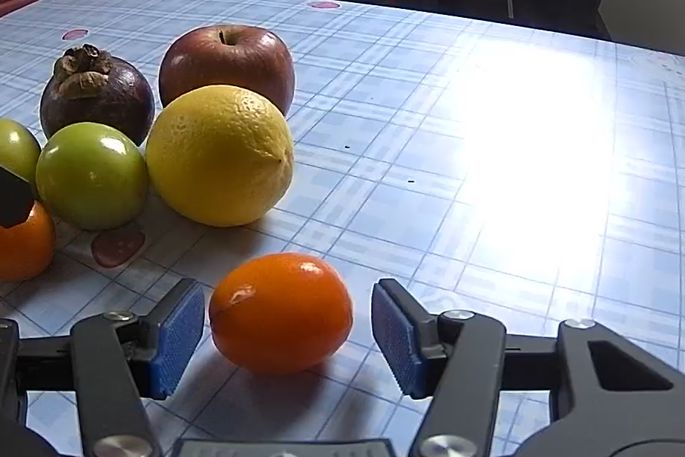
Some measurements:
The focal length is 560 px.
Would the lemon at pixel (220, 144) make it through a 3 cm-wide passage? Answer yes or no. no
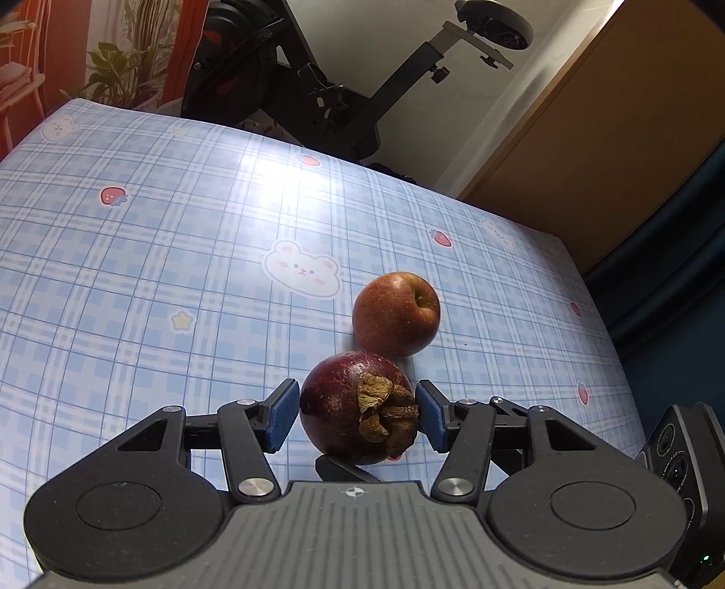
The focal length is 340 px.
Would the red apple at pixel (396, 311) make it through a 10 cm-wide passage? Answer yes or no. yes
